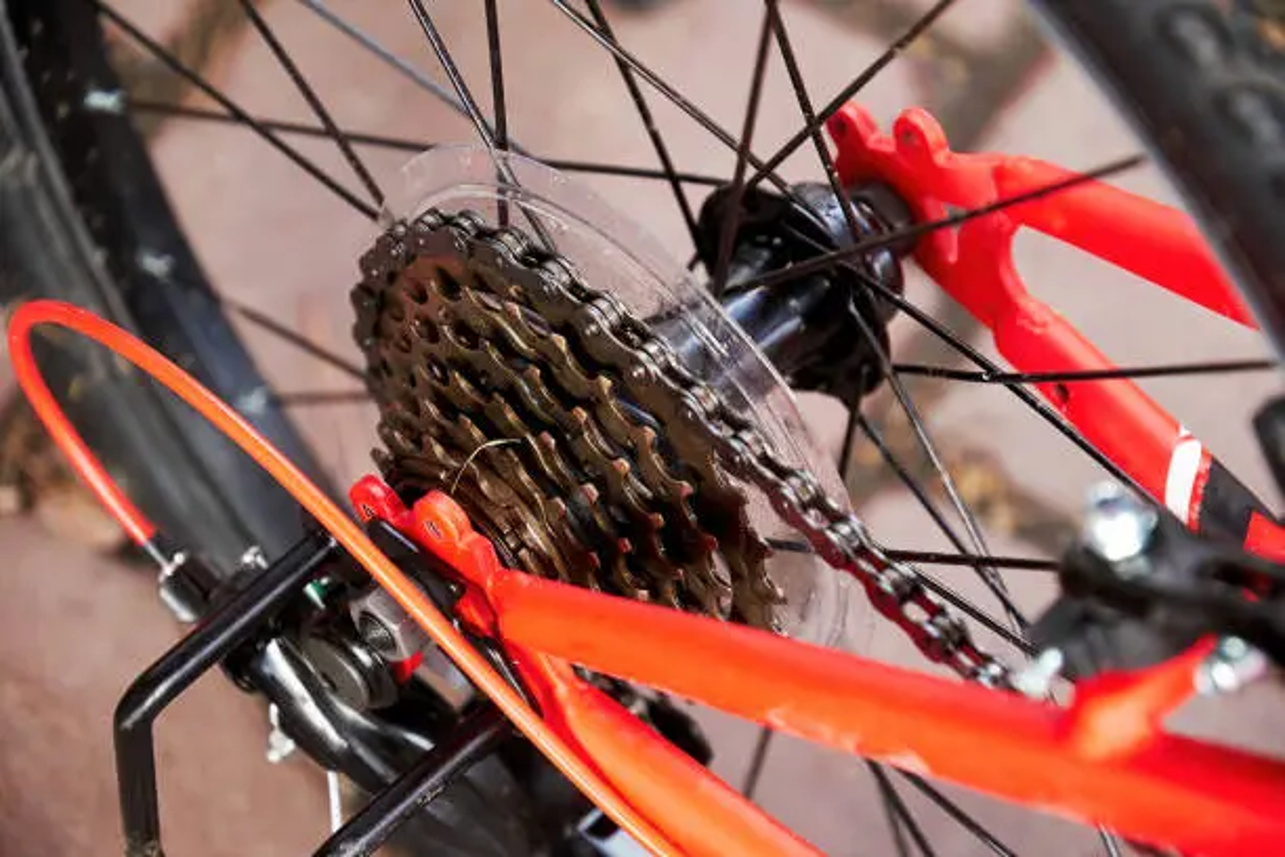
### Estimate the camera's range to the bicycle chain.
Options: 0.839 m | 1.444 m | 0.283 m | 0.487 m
0.487 m

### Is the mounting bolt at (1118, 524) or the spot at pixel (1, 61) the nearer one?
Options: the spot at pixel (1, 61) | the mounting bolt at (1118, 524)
the mounting bolt at (1118, 524)

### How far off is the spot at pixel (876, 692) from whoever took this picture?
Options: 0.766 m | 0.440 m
0.440 m

